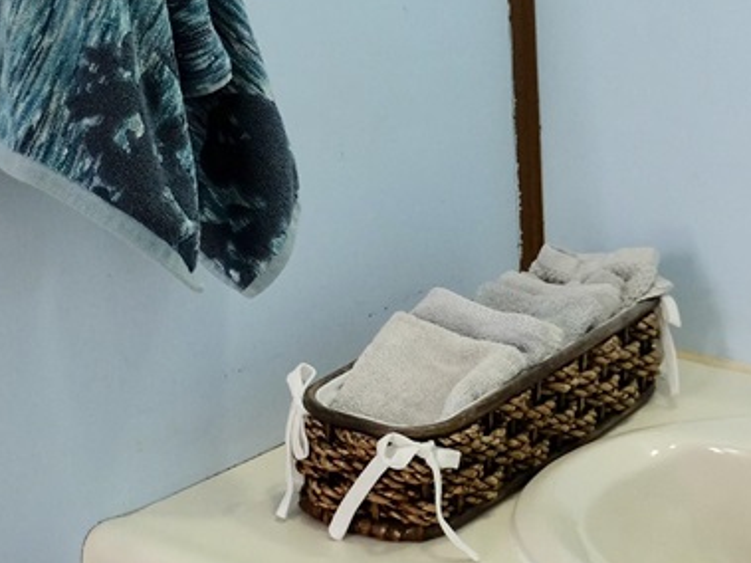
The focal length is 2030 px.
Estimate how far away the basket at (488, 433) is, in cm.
161.7
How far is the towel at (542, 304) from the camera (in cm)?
167.0
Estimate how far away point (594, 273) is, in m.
1.68
